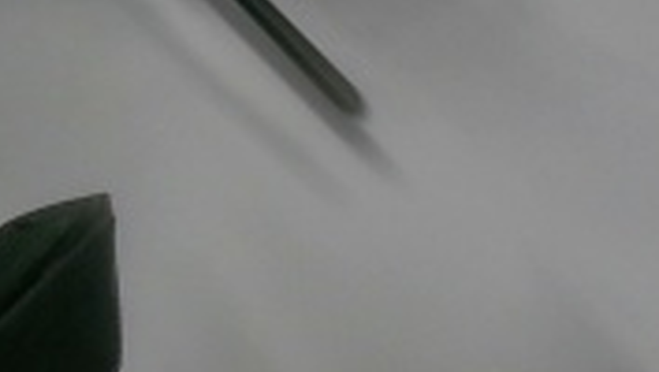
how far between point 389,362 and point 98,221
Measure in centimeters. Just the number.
11.2
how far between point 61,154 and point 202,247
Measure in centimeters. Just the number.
5.3
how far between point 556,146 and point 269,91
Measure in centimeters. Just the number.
8.7
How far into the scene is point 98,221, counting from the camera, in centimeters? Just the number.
8.8
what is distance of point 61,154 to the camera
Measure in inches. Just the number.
9.0
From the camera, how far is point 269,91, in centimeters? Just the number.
24.9
